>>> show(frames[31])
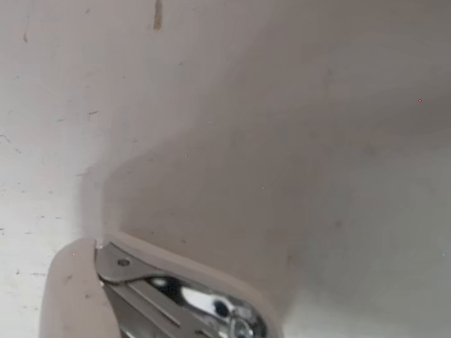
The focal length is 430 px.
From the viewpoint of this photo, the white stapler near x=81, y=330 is 9.1 centimeters away.
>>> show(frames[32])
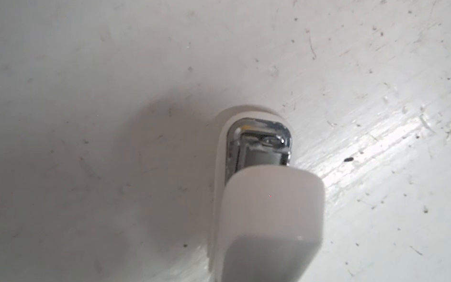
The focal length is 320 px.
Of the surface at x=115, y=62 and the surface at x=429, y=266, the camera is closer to the surface at x=115, y=62.
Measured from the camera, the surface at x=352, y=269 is 13.5 centimeters away.
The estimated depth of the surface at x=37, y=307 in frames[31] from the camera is 17.2 centimeters.
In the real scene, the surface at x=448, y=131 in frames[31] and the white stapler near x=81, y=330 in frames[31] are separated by 8.1 centimeters, point to point.
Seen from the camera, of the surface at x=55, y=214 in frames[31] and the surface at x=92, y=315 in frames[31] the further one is the surface at x=55, y=214 in frames[31].
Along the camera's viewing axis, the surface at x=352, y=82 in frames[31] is 10.4 centimeters out.
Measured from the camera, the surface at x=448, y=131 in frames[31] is 10.1 centimeters away.
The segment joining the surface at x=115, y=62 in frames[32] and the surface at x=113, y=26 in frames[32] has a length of 1.1 centimeters.
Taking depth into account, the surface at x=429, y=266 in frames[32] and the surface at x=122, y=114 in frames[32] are 14.2 centimeters apart.
